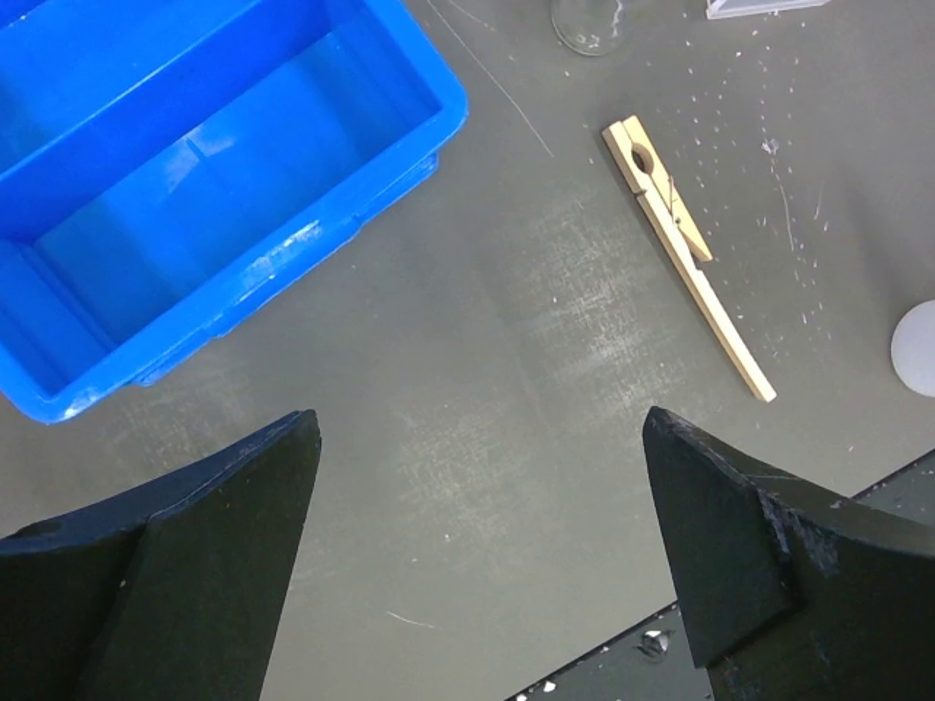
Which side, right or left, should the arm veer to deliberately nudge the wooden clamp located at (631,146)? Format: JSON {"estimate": "right"}
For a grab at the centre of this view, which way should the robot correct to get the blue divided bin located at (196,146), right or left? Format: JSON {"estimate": "left"}
